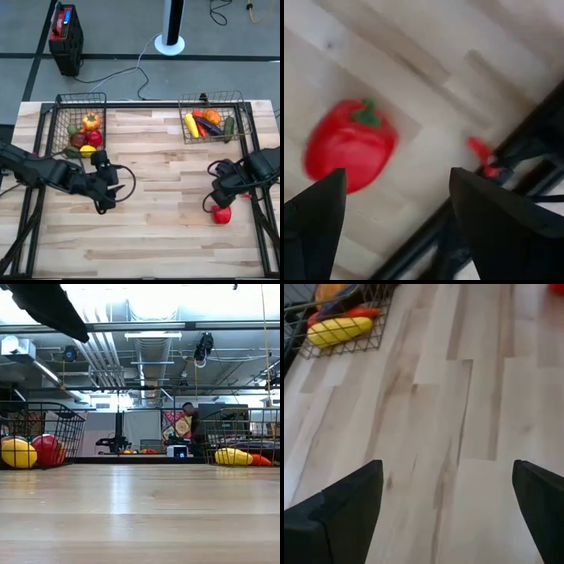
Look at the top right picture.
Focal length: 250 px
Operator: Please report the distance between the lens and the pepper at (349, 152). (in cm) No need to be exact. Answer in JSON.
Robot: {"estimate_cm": 20}
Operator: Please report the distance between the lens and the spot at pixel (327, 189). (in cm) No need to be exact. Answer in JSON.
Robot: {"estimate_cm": 8}
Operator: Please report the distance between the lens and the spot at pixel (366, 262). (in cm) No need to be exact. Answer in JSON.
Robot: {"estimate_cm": 34}
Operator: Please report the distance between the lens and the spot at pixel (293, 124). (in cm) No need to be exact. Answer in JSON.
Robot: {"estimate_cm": 25}
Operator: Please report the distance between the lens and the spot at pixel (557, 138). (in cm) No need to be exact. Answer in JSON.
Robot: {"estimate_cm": 27}
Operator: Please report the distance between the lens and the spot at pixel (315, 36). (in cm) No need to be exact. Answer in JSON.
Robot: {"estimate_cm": 22}
